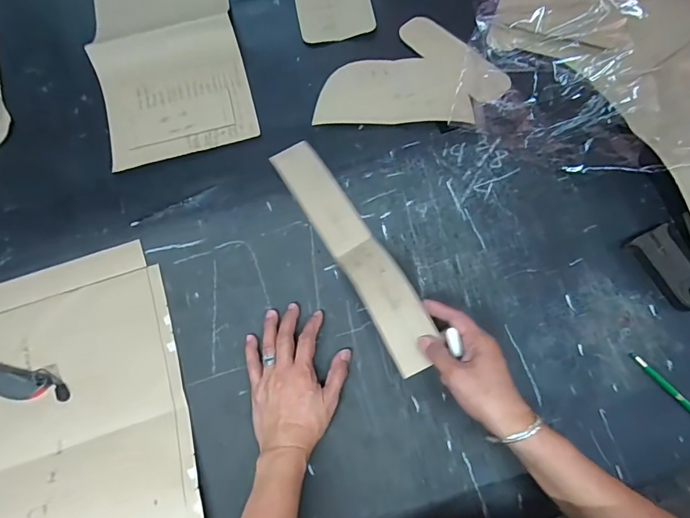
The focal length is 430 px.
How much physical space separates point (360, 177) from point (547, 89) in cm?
31.1

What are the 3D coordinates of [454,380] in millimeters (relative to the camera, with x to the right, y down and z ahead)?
(115, 126, 447)

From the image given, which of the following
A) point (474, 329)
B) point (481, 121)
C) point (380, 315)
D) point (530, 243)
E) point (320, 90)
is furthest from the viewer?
point (320, 90)

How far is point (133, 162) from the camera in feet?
2.25

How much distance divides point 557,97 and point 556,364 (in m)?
0.38

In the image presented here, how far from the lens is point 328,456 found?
508 millimetres

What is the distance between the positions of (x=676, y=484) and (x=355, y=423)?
50.78 inches

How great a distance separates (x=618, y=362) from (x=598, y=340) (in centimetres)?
3.3

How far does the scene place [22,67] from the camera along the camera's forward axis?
77.2 cm

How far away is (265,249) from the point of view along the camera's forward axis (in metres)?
0.61

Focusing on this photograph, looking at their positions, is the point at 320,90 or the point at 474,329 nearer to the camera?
the point at 474,329

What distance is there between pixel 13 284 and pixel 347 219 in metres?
0.46

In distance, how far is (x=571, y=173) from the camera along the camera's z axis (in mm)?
601

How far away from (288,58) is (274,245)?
1.141 feet

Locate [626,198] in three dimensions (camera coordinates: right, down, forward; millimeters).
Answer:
(392, -84, 588)

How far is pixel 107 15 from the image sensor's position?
789 millimetres

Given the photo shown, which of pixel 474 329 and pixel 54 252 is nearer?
pixel 474 329

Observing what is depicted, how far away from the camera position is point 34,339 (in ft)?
1.92

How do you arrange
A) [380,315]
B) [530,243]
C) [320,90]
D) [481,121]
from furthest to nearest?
1. [320,90]
2. [481,121]
3. [530,243]
4. [380,315]

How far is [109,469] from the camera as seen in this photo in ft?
1.73

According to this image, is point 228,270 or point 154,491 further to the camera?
point 228,270

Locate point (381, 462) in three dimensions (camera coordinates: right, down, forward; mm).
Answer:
(44, 238, 506)

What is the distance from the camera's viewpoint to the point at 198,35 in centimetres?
74.3
